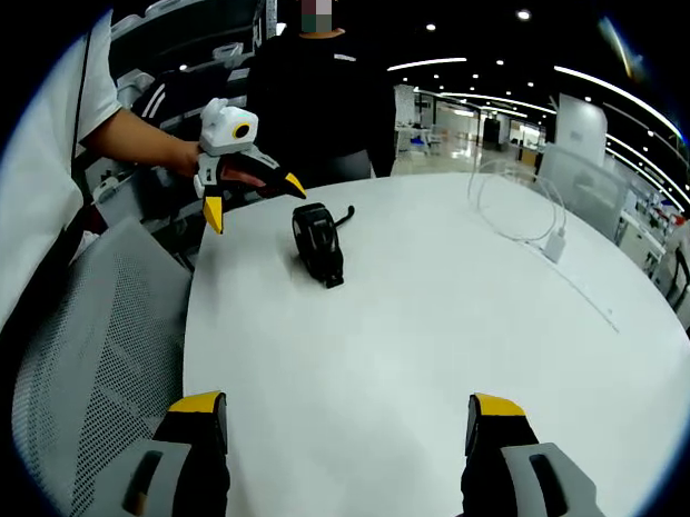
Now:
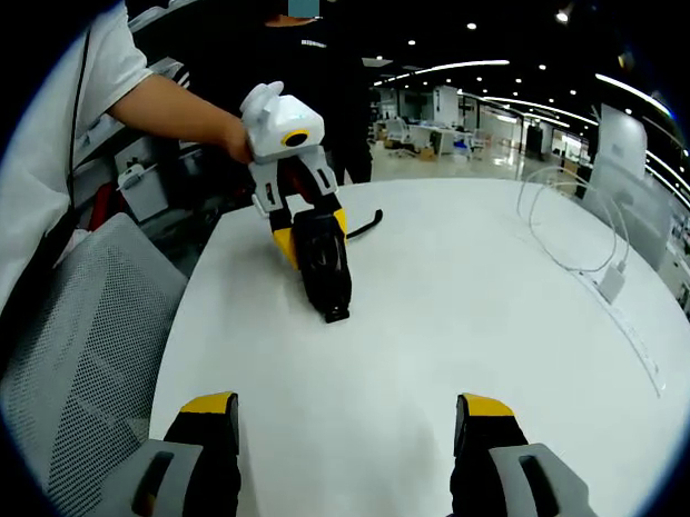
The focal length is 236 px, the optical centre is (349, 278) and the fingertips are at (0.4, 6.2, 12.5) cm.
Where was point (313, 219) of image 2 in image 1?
[311, 211]
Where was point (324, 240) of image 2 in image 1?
[323, 225]
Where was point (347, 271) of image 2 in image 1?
[339, 251]
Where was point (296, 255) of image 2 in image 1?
[296, 239]
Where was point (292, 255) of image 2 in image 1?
[293, 241]
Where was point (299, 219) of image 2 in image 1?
[300, 212]
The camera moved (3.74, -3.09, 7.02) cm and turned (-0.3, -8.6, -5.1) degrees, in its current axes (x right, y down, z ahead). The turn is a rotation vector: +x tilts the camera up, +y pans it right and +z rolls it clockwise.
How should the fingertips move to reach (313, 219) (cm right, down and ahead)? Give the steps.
In image 1: (311, 211)
Lens distortion: small
With the camera's turn undone = (311, 211) rotated by (0.3, 8.6, 5.1) degrees = (353, 209)
Disparity in x = 353 − 313 = 40 px
Pixels from centre = 353 − 349 = 4 px
Depth = (focal length × move right − pixels from centre × move ahead) / disparity = (236 × 3.74 − 4 × 7.02) / 40 = (882.64 − 28.08) / 40 = 854.56 / 40 = 21.4 cm
Right of the camera ≈ -3.4 cm
Down from the camera ≈ -5.5 cm
Offset = (right, down, depth) − fingertips = (-3.4, -5.5, 21.4) − (0.4, 6.2, 12.5) = (-3.8, -11.7, 8.9) cm
Between the fingers? no
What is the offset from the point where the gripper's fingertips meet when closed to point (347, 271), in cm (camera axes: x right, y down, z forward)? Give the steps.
In image 1: (339, 251)
Lens distortion: small
With the camera's turn undone = (339, 251) rotated by (0.3, 8.6, 5.1) degrees = (377, 250)
Disparity in x = 377 − 347 = 30 px
Pixels from centre = 377 − 349 = 28 px
Depth = (focal length × move right − pixels from centre × move ahead) / disparity = (236 × 3.74 − 28 × 7.02) / 30 = (882.64 − 196.56) / 30 = 686.08 / 30 = 22.9 cm
Right of the camera = (x − centre x) × depth / focal length = (347 − 349) × 22.9 / 236 = -0.2 cm
Down from the camera = (y − centre y) × depth / focal length = (271 − 278) × 22.9 / 236 = -0.7 cm
Offset = (right, down, depth) − fingertips = (-0.2, -0.7, 22.9) − (0.4, 6.2, 12.5) = (-0.6, -6.9, 10.4) cm
Between the fingers? no
